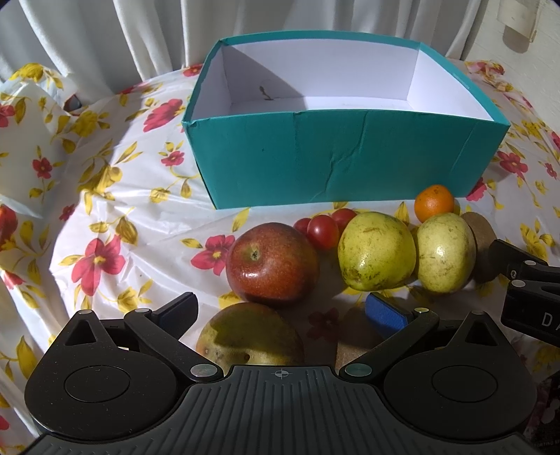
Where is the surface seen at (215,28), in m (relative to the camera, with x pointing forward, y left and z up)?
(0.367, 0.119, 0.374)

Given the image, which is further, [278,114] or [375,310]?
[278,114]

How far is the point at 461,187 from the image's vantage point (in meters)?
0.227

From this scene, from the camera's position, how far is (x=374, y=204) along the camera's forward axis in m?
0.242

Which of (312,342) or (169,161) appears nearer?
(312,342)

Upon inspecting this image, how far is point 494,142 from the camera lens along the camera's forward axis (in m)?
0.171

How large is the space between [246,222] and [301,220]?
0.181ft

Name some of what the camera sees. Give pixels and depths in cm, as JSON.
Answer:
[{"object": "red apple", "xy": [272, 264], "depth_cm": 16.2}, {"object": "teal box", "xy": [315, 164], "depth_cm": 19.8}, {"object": "greenish mango", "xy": [250, 336], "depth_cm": 13.8}, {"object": "white floral tablecloth", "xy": [116, 224], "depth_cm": 24.9}]

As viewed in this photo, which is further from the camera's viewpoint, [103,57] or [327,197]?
[103,57]

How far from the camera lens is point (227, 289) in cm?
20.9

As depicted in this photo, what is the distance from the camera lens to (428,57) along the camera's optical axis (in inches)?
10.01

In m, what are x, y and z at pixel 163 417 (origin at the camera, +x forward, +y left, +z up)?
(0.042, 0.025, -0.041)

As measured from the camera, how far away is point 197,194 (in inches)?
10.45

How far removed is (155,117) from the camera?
35.8 cm

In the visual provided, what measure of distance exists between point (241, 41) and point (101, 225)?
0.285 meters

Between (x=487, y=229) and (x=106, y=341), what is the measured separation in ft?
0.919

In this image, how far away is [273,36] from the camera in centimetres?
26.7

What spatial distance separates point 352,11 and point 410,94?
0.843 feet
